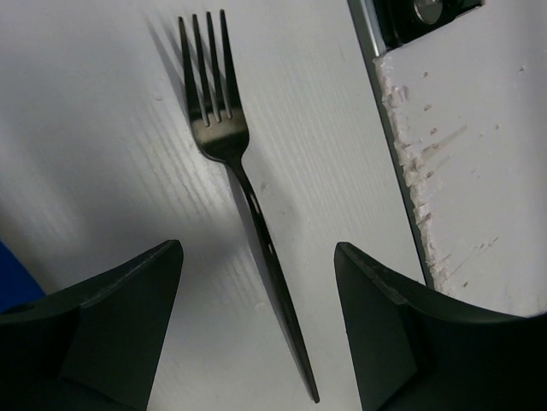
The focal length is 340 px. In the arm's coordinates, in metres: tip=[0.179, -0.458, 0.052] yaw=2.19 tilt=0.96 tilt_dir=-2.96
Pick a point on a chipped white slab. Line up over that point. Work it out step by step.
Chipped white slab: pixel (466, 86)
Going straight down, the gripper lands at: (238, 243)
Gap right in the picture ≈ 0.183 m
Gap up in the picture ≈ 0.107 m
Picture right, in the arm's axes = (cos(yaw), sin(yaw)) = (cos(2.19), sin(2.19)) = (-0.580, 0.814)
Picture up, in the arm's axes = (-sin(yaw), cos(yaw)) = (-0.814, -0.580)
Move = gap right × picture right + gap up × picture up = 0.183 × (-0.580, 0.814) + 0.107 × (-0.814, -0.580) = (-0.193, 0.087) m
New position = tip + move = (0.179, -0.458) + (-0.193, 0.087) = (-0.014, -0.371) m
Distance to move = √((-0.193)² + 0.087²) = 0.212 m
Lined up before the move (within 0.02 m)? 0.212 ≥ 0.02, so no
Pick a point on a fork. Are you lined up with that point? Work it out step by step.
Fork: pixel (219, 128)
Going straight down, the gripper lands at: (238, 243)
Gap right in the picture ≈ -0.013 m
Gap up in the picture ≈ 0.055 m
Picture right, in the arm's axes = (cos(yaw), sin(yaw)) = (cos(2.19), sin(2.19)) = (-0.580, 0.814)
Picture up, in the arm's axes = (-sin(yaw), cos(yaw)) = (-0.814, -0.580)
Move = gap right × picture right + gap up × picture up = -0.013 × (-0.580, 0.814) + 0.055 × (-0.814, -0.580) = (-0.037, -0.042) m
New position = tip + move = (0.179, -0.458) + (-0.037, -0.042) = (0.142, -0.500) m
Distance to move = √((-0.037)² + (-0.042)²) = 0.056 m
Lined up (within 0.02 m)? 0.056 ≥ 0.02, so no
